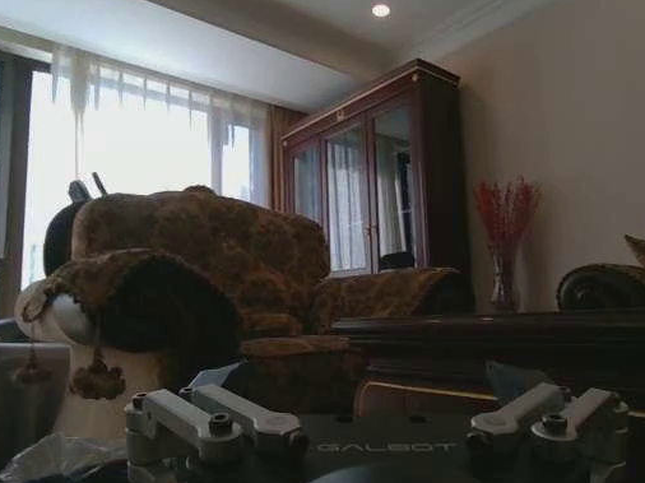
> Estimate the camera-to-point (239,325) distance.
115 cm
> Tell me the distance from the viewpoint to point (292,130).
404 cm
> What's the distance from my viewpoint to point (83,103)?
346 cm
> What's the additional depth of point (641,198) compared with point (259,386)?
123 cm
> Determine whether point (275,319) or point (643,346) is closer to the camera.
point (643,346)
